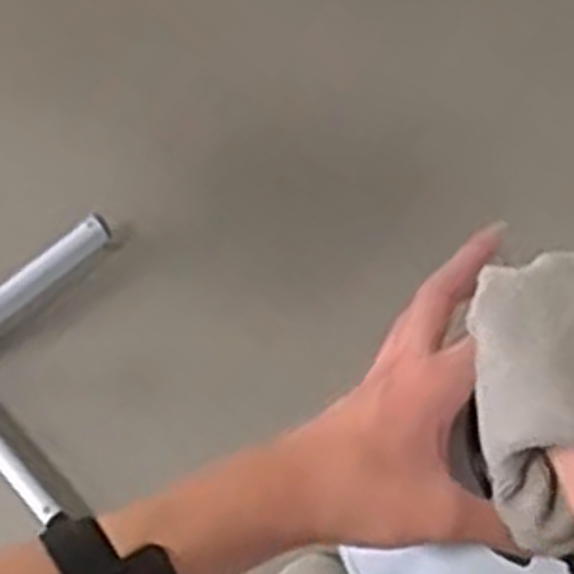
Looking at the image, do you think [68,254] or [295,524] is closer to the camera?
[295,524]

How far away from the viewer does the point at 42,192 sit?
2339 millimetres

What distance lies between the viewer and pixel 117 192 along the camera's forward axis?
235.1 centimetres

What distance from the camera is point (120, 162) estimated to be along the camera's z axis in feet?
7.655

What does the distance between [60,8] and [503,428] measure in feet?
6.538

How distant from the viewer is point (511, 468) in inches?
17.71

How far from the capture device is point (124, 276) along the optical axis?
1.681 m

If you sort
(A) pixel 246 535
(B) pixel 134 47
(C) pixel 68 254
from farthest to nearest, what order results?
1. (B) pixel 134 47
2. (C) pixel 68 254
3. (A) pixel 246 535

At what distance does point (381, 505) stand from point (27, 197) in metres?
1.931

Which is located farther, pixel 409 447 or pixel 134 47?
pixel 134 47

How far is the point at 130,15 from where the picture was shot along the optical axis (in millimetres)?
2266

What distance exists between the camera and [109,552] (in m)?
0.455

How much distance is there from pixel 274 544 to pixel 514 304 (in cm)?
13.7

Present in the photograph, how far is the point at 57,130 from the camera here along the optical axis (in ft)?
7.636

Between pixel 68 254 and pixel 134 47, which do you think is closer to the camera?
pixel 68 254

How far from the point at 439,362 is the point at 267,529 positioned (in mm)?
110

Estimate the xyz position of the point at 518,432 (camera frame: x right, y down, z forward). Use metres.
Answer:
(0.083, 0.052, 0.426)

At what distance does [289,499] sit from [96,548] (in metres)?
0.077

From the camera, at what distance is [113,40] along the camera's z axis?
227.8 centimetres

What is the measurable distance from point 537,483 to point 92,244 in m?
1.275

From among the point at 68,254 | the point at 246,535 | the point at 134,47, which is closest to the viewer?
the point at 246,535

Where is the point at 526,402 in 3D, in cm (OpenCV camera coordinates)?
(8.5, 4.1, 42.3)

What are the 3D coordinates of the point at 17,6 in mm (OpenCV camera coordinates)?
(-491, -515, 2271)
